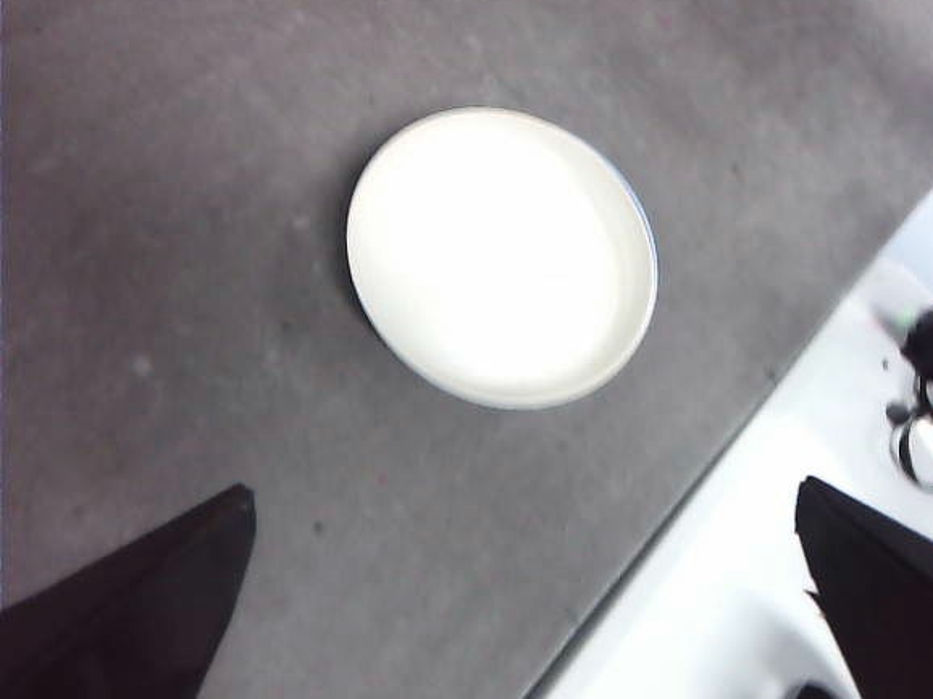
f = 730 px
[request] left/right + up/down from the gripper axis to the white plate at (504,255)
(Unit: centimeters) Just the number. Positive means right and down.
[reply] -1.7, 5.6
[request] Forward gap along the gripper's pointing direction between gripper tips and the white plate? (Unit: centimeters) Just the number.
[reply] 36.7
